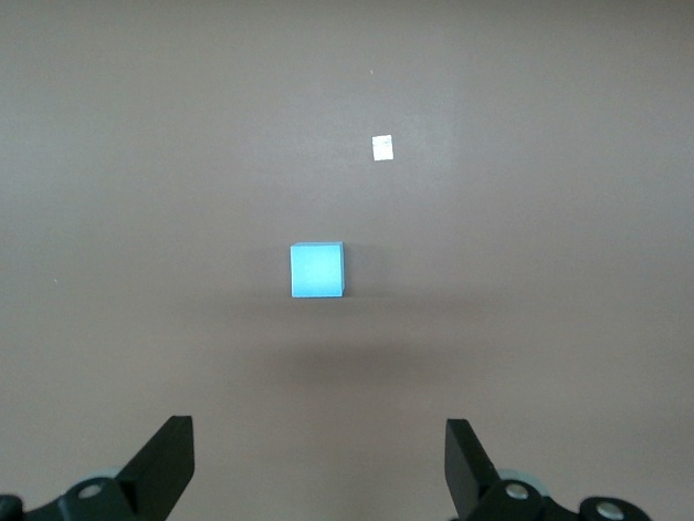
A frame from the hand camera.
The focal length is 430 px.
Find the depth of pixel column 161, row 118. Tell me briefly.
Somewhere near 0.543 m.
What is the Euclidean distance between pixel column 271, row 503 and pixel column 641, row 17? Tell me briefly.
Straight line: 0.781 m.
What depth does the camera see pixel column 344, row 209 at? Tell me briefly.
About 0.547 m.
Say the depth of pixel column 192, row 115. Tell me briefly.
Estimated at 0.541 m.
